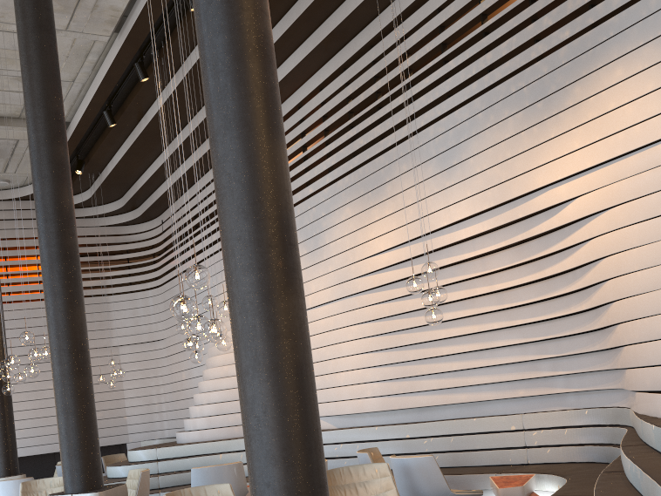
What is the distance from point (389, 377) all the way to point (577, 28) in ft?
14.0

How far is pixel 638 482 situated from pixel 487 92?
13.6ft

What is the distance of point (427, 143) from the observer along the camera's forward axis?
26.5ft

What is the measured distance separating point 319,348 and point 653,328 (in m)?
5.11

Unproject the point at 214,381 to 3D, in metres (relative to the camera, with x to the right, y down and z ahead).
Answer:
(-1.71, 1.97, 11.22)

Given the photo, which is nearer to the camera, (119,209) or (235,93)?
(235,93)

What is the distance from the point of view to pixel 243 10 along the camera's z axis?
384 cm

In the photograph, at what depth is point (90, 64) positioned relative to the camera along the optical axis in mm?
10672

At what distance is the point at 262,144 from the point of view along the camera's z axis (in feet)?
12.2

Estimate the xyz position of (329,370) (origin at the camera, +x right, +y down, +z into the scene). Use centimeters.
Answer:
(-2, 157, 976)

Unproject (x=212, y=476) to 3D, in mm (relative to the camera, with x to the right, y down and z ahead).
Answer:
(-1236, 2378, 7786)

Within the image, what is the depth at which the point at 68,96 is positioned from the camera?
11.5 metres

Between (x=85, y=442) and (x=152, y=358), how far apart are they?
27.2 feet

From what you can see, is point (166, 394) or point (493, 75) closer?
point (493, 75)

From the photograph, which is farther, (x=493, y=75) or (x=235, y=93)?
(x=493, y=75)

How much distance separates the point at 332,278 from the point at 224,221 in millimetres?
6020

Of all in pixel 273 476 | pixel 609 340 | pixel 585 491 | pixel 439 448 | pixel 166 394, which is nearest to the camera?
pixel 273 476

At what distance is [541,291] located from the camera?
285 inches

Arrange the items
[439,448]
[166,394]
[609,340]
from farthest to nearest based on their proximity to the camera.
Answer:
[166,394] > [439,448] > [609,340]

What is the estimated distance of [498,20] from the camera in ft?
24.0

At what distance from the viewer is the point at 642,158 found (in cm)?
594

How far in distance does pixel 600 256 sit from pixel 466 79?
230 cm

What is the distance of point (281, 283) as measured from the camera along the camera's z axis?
142 inches
